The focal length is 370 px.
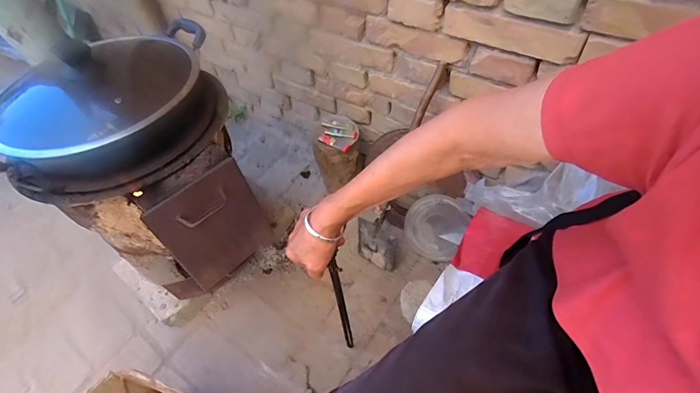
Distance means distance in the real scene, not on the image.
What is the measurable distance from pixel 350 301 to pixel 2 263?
0.968 m

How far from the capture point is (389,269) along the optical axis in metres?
0.927

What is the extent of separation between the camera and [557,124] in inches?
10.68

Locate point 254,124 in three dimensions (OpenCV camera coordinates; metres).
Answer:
(-0.347, -0.260, 1.330)

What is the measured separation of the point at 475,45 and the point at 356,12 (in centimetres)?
25.7

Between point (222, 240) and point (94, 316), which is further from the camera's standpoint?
point (94, 316)

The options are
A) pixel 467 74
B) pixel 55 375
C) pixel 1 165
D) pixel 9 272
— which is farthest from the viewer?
pixel 9 272

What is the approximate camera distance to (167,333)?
0.885 m

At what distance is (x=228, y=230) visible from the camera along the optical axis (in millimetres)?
662

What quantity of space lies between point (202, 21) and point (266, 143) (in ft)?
1.358

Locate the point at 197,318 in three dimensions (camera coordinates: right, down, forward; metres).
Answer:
(-0.367, 0.295, 0.884)

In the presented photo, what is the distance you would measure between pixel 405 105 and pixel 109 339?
0.897m

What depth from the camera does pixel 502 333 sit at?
1.284ft

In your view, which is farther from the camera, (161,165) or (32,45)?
(32,45)

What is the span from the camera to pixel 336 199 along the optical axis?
0.446 metres

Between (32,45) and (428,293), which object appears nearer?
(428,293)

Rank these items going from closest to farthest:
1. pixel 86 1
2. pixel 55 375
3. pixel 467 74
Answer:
pixel 467 74 → pixel 55 375 → pixel 86 1

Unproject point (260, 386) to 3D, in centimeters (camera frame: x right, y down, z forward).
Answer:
(-19.6, 41.7, 80.3)

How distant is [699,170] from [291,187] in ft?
3.386

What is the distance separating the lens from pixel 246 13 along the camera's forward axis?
3.173 ft

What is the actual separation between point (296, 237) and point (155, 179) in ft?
0.899

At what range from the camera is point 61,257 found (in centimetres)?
98.8

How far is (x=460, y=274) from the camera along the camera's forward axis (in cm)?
59.4
